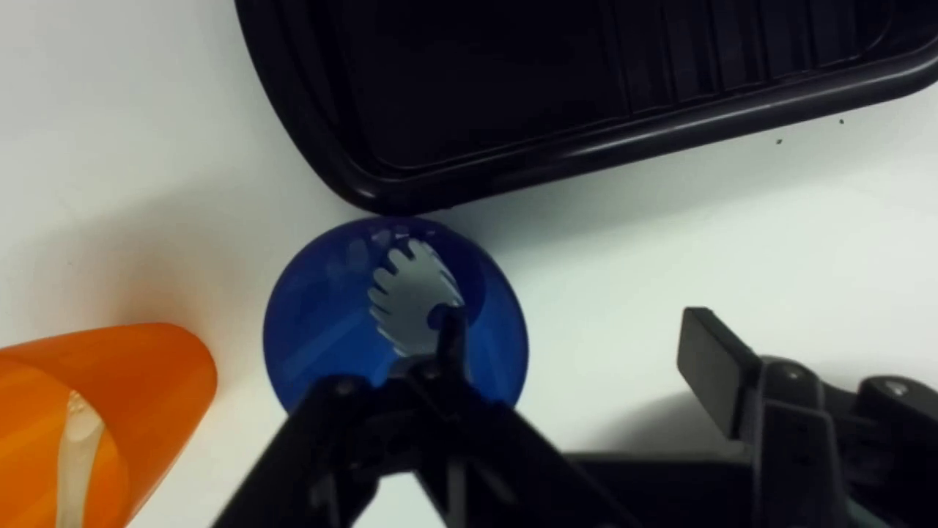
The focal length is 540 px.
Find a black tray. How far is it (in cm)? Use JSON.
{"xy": [557, 160], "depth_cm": 19.2}
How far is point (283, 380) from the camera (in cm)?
16.4
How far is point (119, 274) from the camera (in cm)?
24.1
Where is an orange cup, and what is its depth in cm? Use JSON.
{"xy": [138, 396], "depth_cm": 18.6}
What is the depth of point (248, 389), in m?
0.247
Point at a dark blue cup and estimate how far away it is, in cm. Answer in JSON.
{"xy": [352, 315], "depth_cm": 20.3}
